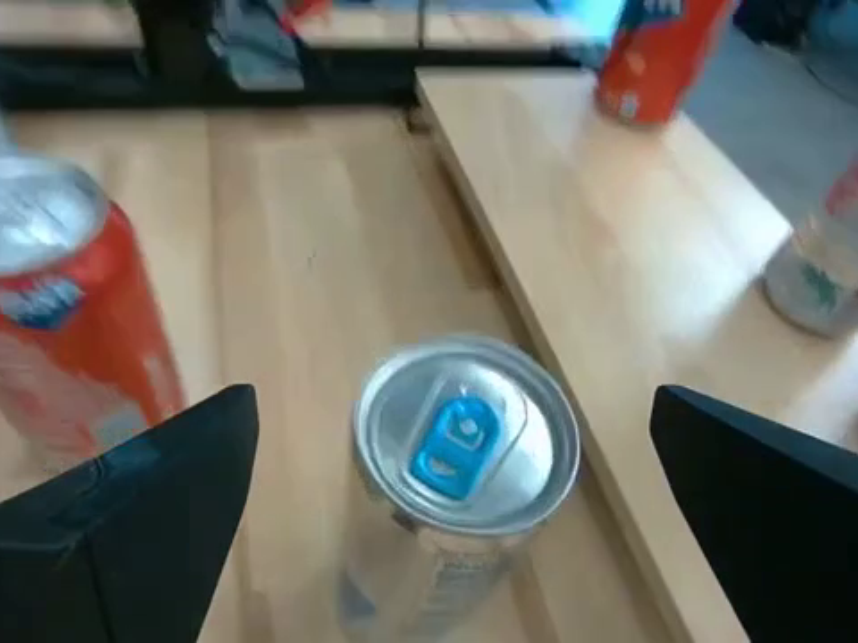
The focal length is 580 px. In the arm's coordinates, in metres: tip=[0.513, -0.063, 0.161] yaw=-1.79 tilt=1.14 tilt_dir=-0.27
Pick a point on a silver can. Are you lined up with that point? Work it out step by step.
Silver can: pixel (467, 443)
Spot straight below the gripper: (450, 478)
Gap right in the image ≈ 0.004 m
Gap up in the image ≈ 0.009 m
Image right, in the arm's axes = (cos(yaw), sin(yaw)) = (cos(-1.79), sin(-1.79)) = (-0.217, -0.976)
Image up, in the arm's axes = (-sin(yaw), cos(yaw)) = (0.976, -0.217)
Move = gap right · image right + gap up · image up = 0.004 · (-0.217, -0.976) + 0.009 · (0.976, -0.217) = (0.008, -0.006) m
Goal = tip + move = (0.513, -0.063) + (0.008, -0.006) = (0.521, -0.069) m
Distance to move = √(0.008² + (-0.006)²) = 0.010 m
Lined up (within 0.02 m)? 0.010 < 0.02, so yes
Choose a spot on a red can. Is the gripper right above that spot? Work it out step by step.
Red can: pixel (31, 286)
Spot straight below the gripper: (450, 478)
Gap right in the image ≈ -0.117 m
Gap up in the image ≈ 0.058 m
Image right, in the arm's axes = (cos(yaw), sin(yaw)) = (cos(-1.79), sin(-1.79)) = (-0.217, -0.976)
Image up, in the arm's axes = (-sin(yaw), cos(yaw)) = (0.976, -0.217)
Move = gap right · image right + gap up · image up = -0.117 · (-0.217, -0.976) + 0.058 · (0.976, -0.217) = (0.082, 0.102) m
Goal = tip + move = (0.513, -0.063) + (0.082, 0.102) = (0.595, 0.039) m
Distance to move = √(0.082² + 0.102²) = 0.131 m
Lined up (within 0.02 m)? 0.131 ≥ 0.02, so no
